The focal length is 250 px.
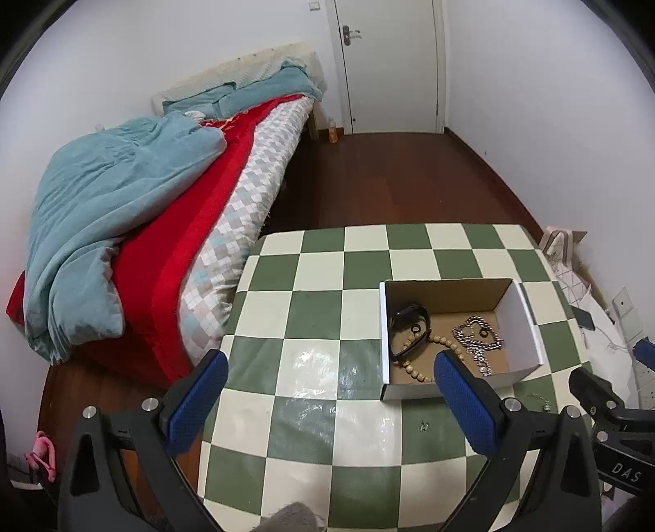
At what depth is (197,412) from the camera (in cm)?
7.4

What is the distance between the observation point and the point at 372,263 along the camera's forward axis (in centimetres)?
39.6

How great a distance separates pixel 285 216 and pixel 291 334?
3.408 ft

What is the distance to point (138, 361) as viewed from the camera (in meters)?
0.435

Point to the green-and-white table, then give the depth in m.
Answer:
[319,295], 0.369 m

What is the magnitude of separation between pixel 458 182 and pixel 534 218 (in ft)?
1.797

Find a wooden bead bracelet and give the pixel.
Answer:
(441, 340)

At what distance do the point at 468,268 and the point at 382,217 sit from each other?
0.857m

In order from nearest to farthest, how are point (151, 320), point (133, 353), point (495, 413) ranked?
point (495, 413) < point (151, 320) < point (133, 353)

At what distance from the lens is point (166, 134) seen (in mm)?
612

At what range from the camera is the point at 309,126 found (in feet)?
6.230

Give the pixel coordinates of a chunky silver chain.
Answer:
(477, 338)

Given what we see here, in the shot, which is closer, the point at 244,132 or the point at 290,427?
the point at 290,427

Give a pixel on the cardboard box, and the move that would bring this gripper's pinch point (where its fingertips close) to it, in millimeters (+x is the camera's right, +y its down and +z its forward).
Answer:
(522,323), offset (230, 20, 100)

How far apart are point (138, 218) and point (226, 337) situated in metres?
0.392

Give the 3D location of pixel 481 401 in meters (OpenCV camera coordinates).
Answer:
(0.051, 0.041, 0.065)

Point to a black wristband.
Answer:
[409,332]

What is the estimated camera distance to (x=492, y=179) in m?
1.294

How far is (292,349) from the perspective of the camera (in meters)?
0.318

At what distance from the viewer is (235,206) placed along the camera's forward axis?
0.543 m

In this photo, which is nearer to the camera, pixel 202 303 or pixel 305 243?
pixel 202 303

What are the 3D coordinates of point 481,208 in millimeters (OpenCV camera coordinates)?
(833, -382, 1160)
